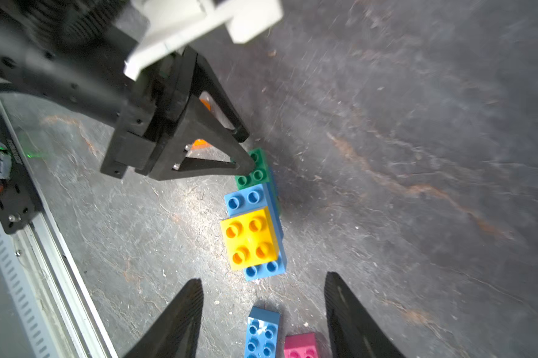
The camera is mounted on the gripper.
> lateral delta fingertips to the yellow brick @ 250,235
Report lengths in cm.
0.7 centimetres to the left
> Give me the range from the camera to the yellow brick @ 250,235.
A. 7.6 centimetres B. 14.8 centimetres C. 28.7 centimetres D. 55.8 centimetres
B
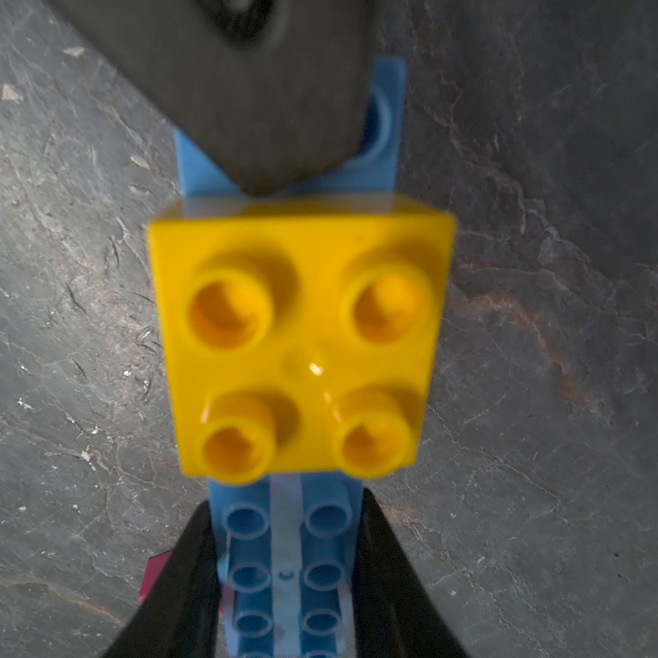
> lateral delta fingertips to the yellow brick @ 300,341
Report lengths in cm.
0.2 centimetres to the right
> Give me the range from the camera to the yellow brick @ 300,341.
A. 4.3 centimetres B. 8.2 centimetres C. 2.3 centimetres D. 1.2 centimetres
A
